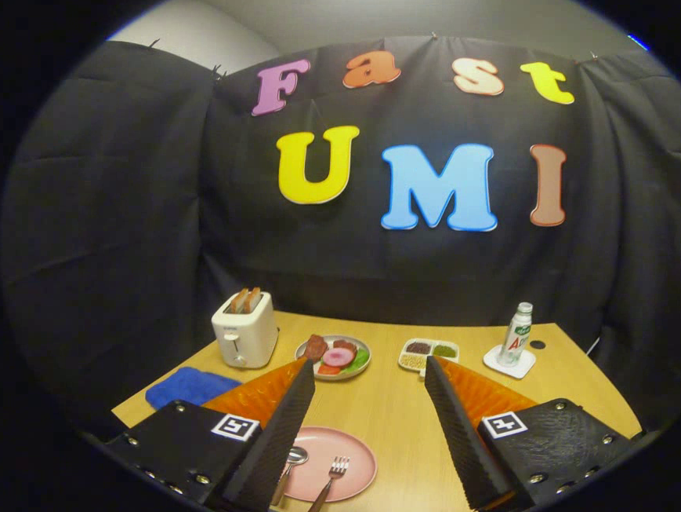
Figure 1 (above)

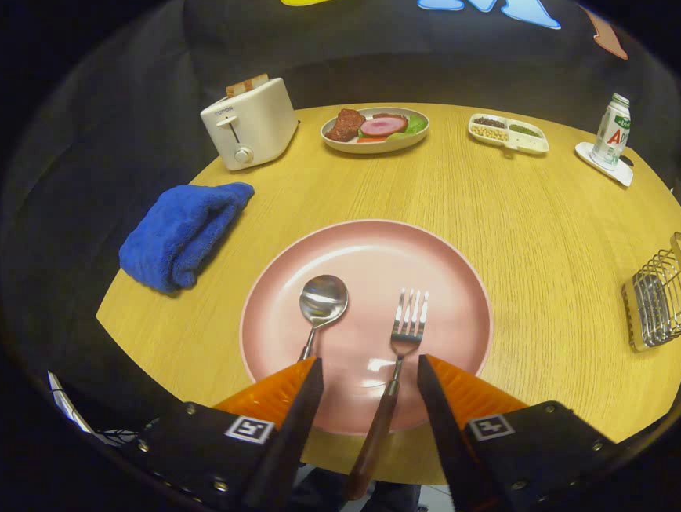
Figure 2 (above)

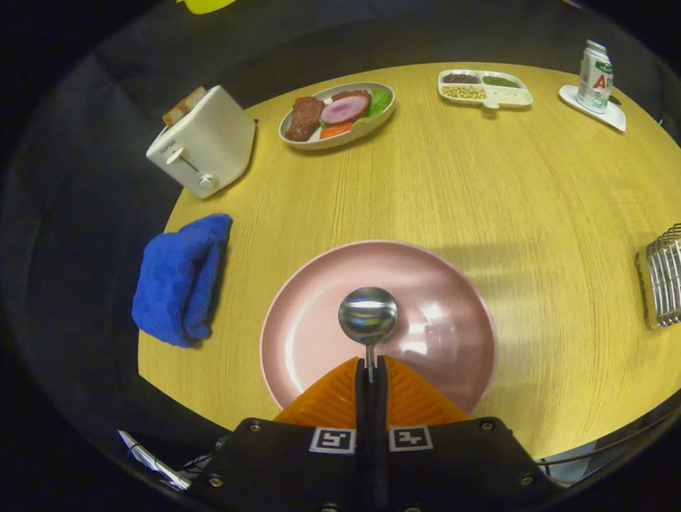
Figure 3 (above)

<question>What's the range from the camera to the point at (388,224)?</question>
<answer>26.2 cm.</answer>
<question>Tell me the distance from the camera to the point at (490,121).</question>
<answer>26.8 cm.</answer>
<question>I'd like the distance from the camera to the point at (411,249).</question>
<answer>20.7 cm.</answer>
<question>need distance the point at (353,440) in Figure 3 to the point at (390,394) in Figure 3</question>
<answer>4.0 cm.</answer>
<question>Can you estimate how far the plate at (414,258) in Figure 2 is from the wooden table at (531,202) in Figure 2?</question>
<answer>19.2 cm.</answer>
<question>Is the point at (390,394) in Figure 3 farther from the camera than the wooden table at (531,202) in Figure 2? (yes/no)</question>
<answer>No.</answer>
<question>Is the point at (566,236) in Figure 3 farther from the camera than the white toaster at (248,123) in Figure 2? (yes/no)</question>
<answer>No.</answer>
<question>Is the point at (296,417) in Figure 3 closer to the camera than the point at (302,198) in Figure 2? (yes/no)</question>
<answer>Yes.</answer>
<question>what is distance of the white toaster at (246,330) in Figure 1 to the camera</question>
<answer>55.0 cm.</answer>
